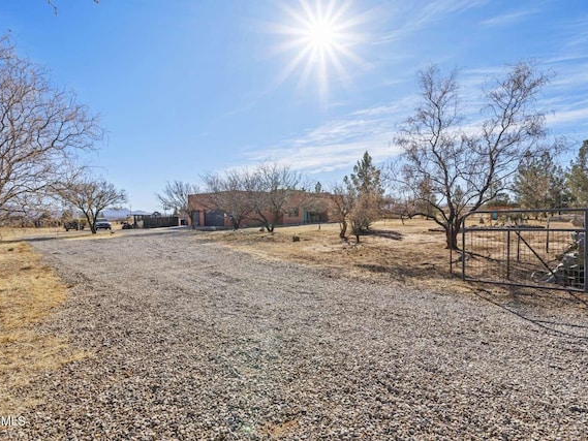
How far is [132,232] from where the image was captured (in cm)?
3237

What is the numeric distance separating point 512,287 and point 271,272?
18.3ft

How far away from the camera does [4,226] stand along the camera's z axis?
5776 millimetres

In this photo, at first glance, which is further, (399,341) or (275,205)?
(275,205)

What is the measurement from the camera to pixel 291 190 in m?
29.2

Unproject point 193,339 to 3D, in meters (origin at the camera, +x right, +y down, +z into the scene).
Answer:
(-1.28, 1.52, 4.30)

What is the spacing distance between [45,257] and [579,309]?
17109mm

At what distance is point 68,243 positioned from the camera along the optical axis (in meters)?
21.2

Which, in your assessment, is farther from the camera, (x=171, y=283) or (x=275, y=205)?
(x=275, y=205)

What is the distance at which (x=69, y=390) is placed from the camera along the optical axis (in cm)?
304

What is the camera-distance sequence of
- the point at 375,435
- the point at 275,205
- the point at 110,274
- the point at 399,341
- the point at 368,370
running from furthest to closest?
the point at 275,205, the point at 110,274, the point at 399,341, the point at 368,370, the point at 375,435

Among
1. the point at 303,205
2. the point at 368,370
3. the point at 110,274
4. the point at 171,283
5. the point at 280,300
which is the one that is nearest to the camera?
the point at 368,370

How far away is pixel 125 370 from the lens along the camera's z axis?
3445mm

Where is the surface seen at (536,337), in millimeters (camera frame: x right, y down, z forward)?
(2966, 1430, 4260)

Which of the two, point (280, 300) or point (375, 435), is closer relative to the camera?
point (375, 435)

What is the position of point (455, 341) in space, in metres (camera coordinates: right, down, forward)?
(1.92, 1.45, 4.13)

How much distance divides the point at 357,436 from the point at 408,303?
3.91 metres

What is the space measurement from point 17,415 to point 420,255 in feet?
37.8

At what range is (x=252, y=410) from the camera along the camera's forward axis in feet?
8.91

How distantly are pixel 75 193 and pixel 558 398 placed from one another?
7.45 m

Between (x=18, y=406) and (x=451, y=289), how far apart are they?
6932 millimetres

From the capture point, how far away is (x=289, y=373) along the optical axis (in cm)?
332

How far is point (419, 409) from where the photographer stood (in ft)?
8.86
